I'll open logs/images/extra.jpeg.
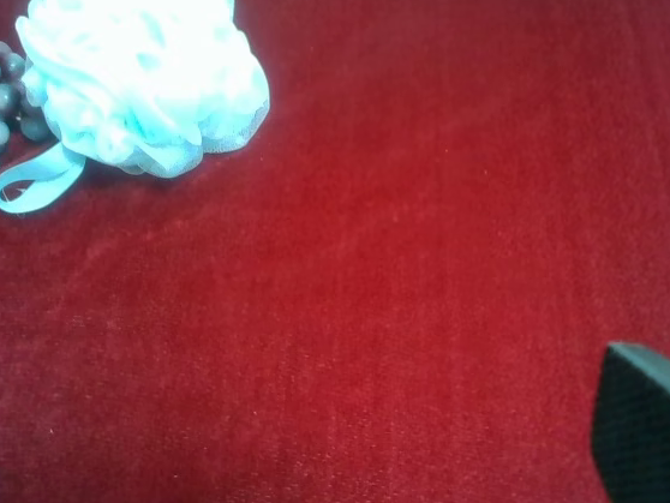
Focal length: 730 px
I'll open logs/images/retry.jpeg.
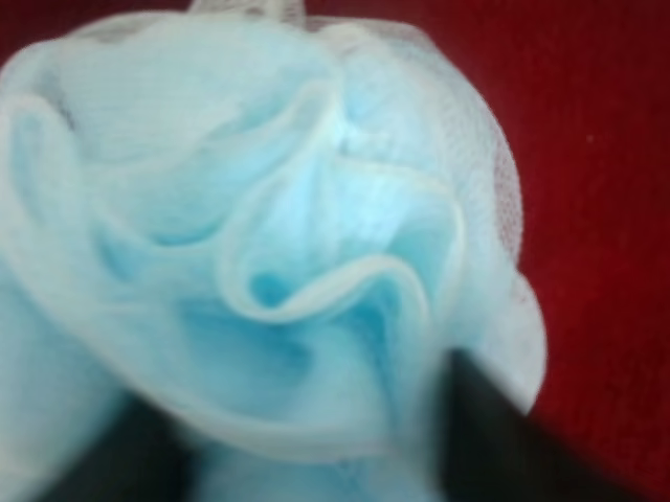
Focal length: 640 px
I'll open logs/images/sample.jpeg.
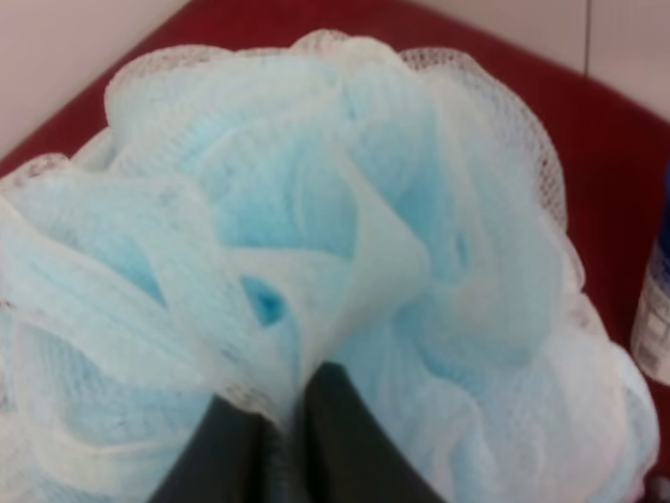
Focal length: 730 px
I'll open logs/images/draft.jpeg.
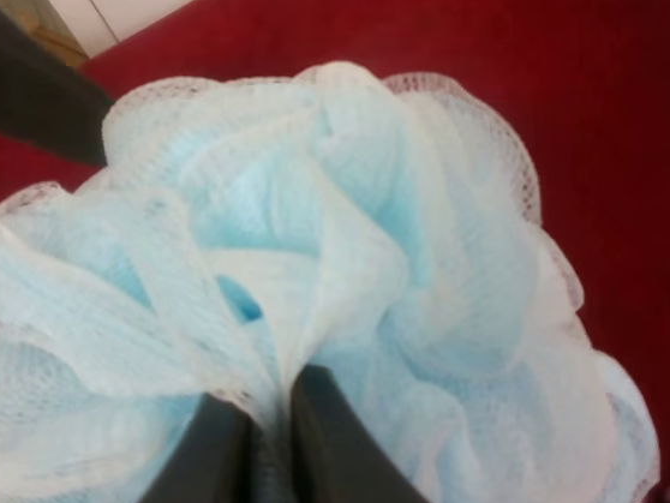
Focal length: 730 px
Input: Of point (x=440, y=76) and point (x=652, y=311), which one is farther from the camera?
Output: Point (x=440, y=76)
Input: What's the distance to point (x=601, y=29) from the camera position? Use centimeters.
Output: 48.8 centimetres
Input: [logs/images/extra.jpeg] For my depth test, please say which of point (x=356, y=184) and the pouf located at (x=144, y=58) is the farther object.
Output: Point (x=356, y=184)
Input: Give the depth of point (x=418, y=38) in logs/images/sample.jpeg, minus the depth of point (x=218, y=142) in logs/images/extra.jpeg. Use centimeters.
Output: 14.0 centimetres
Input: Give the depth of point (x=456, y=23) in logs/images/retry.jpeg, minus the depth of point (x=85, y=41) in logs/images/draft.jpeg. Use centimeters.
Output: -43.7 centimetres
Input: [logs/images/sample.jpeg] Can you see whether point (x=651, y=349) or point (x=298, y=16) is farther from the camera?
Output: Point (x=298, y=16)
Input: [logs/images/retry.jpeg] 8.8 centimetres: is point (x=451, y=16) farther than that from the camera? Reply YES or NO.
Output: YES
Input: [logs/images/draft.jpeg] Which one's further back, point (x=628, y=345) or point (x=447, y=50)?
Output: Point (x=447, y=50)
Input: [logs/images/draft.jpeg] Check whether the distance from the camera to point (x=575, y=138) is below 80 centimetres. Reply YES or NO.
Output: YES
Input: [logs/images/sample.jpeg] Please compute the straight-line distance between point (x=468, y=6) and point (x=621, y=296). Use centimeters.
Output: 28.4 centimetres
